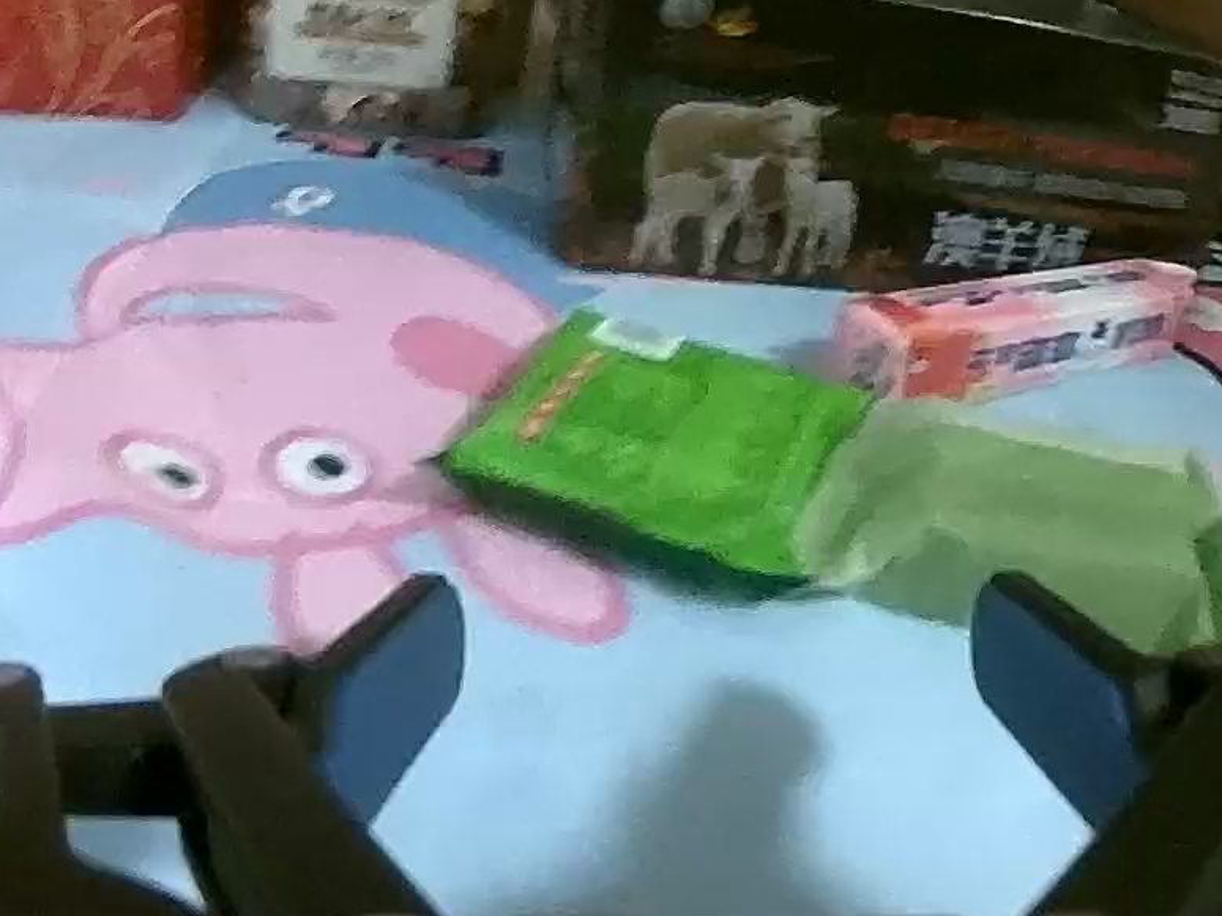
Operator: On screen, relative to the dark box at <779, 109>, is the pink candy bar up or down? Return JSON.
Robot: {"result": "down"}
Operator: Horizontally in the image, is the pink candy bar on the left or the right of the dark box at <779, 109>? Return JSON.
Robot: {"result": "right"}
Operator: Suppose the fingers open to 4 centimetres. Is the pink candy bar too wide to slip between them? Return JSON.
Robot: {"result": false}
